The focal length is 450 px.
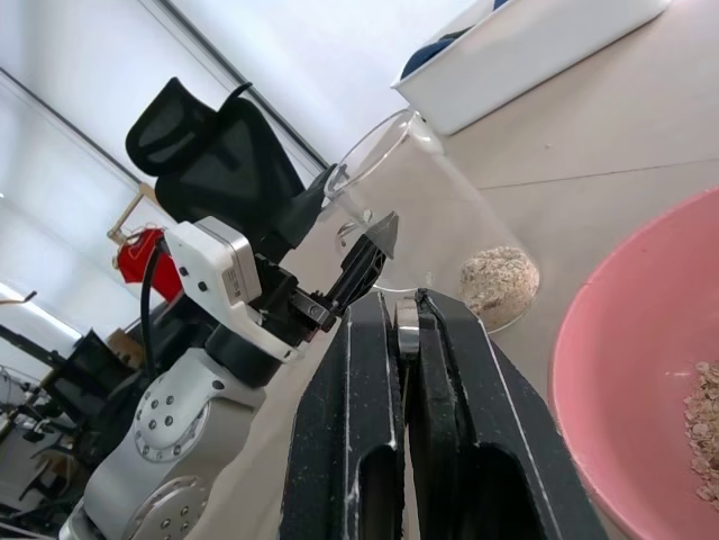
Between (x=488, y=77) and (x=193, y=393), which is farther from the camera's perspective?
(x=488, y=77)

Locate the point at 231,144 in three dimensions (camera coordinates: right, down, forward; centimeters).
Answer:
(-31.5, -32.6, 114.9)

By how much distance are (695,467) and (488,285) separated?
12.3 centimetres

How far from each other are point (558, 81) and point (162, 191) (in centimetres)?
114.0

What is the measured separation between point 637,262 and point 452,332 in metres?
0.122

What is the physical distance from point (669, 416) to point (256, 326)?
0.182 meters

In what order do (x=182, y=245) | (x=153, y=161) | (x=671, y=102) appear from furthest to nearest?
(x=153, y=161), (x=671, y=102), (x=182, y=245)

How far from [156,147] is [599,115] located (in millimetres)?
1113

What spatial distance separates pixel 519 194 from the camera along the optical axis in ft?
1.133

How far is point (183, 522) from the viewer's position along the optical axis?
247 millimetres

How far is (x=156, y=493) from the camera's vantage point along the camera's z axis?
229 millimetres

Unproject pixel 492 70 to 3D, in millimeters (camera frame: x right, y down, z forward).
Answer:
(141, -204, 450)

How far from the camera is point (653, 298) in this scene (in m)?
0.160

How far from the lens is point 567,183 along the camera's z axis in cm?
31.0

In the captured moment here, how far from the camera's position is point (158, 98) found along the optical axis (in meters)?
1.095

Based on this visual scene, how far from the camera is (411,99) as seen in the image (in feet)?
1.659

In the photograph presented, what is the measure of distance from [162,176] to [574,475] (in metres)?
1.358

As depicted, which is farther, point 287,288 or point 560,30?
point 560,30

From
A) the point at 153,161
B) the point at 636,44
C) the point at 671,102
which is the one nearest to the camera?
the point at 671,102

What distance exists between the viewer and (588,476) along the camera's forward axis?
0.408 feet

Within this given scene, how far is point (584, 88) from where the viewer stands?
0.387 m

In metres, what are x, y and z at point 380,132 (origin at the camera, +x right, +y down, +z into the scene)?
(0.014, -0.073, 0.235)
